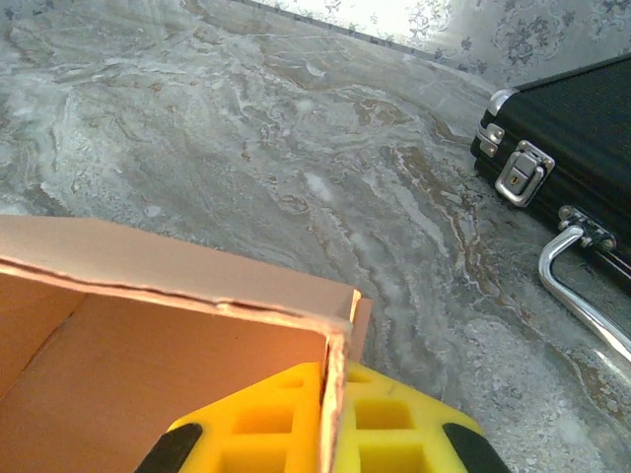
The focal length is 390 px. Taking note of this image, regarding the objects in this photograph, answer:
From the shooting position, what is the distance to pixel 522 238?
0.840 ft

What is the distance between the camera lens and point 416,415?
6.6 centimetres

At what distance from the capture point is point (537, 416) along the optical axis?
18.1 cm

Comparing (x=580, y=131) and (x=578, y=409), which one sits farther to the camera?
(x=580, y=131)

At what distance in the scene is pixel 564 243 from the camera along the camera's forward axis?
0.222 meters

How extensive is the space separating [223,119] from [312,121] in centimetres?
7.6

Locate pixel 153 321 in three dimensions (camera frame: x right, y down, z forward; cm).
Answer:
(-8.2, 4.3, 19.3)

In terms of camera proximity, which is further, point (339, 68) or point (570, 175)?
point (339, 68)

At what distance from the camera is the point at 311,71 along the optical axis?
1.298 ft

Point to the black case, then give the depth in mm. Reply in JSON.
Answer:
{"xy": [577, 118], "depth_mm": 239}

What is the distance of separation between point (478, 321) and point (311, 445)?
18.0 centimetres

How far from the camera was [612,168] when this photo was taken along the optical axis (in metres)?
0.211

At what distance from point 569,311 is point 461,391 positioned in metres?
0.088

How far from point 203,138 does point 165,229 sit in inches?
3.90

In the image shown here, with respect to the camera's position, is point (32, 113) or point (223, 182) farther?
point (32, 113)

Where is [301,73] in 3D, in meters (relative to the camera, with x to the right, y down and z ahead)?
(-0.016, -0.167, 0.391)

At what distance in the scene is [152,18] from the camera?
46.6 centimetres

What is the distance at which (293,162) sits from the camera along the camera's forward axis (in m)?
0.296
